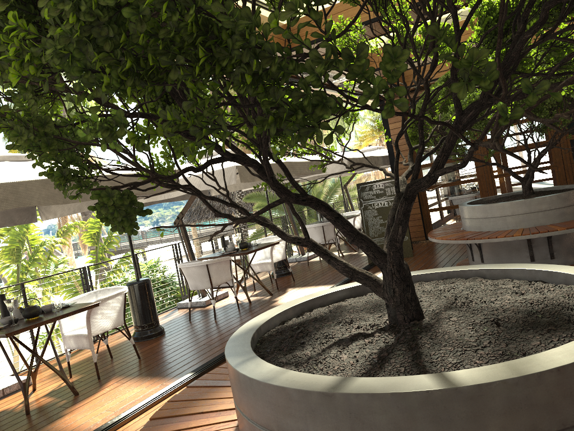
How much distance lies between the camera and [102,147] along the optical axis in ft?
3.26

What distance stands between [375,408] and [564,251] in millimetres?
5310

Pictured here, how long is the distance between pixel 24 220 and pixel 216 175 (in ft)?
7.84

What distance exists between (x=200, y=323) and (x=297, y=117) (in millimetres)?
5916

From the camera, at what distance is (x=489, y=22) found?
264 cm

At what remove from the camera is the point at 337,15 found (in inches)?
205

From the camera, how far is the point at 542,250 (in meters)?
5.77

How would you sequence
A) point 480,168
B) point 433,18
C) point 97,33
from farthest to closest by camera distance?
point 480,168
point 433,18
point 97,33

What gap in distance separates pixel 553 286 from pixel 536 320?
1.78ft

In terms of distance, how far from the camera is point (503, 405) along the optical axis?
125 centimetres

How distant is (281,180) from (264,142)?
129cm

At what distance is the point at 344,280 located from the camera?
7280 mm

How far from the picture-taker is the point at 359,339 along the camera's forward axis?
184 cm

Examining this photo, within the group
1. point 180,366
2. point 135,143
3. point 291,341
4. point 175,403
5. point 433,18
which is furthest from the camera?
point 180,366

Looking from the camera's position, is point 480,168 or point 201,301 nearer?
point 201,301

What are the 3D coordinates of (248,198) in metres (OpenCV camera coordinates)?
(-1.31, -0.24, 16.92)

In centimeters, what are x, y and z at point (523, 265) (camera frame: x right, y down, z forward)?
(118, 29, 248)

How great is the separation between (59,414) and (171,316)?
3.19 metres

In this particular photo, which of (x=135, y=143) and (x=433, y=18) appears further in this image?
(x=433, y=18)

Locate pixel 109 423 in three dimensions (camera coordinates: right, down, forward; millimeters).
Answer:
(-1286, 1569, 3591)

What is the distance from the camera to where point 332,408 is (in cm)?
138

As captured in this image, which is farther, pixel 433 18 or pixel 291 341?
pixel 291 341

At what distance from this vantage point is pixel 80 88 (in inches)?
36.9
